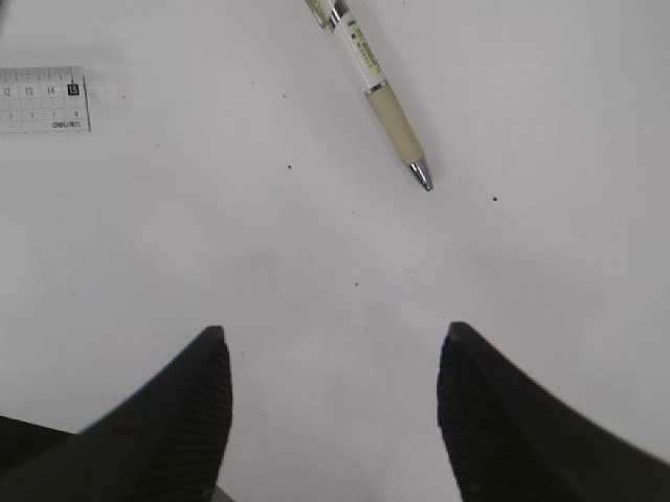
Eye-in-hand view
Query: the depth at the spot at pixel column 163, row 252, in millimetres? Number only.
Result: 258
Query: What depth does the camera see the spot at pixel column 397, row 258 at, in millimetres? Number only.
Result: 258
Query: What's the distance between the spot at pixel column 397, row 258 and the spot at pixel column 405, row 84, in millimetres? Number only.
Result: 84
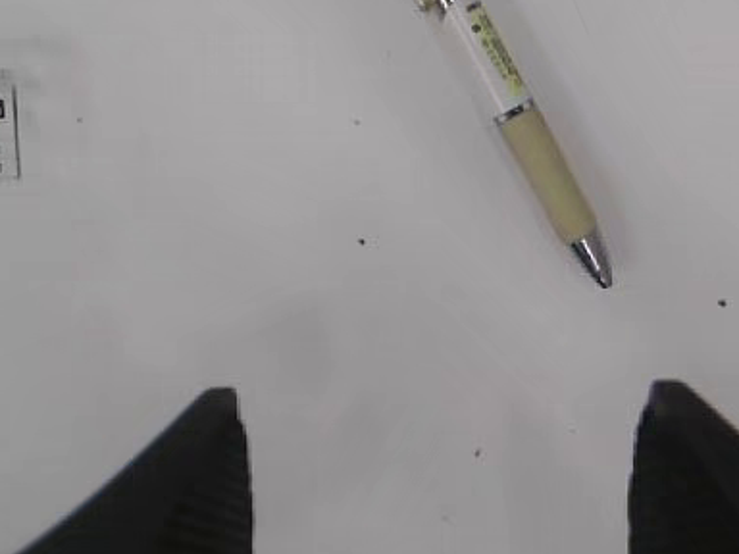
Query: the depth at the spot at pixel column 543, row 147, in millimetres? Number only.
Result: 244
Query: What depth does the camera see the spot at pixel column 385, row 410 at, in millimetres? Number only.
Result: 270
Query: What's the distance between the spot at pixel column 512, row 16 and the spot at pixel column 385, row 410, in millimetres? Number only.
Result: 115
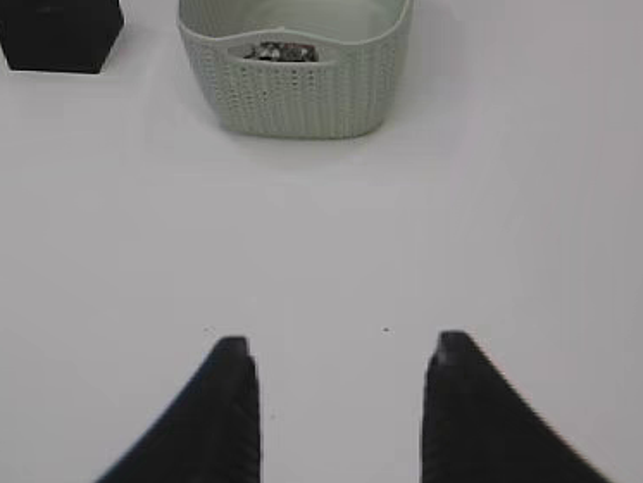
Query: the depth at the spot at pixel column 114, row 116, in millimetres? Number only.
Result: 612
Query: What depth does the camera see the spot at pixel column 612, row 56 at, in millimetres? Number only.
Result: 622
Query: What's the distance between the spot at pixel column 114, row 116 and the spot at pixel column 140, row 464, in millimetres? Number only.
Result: 553
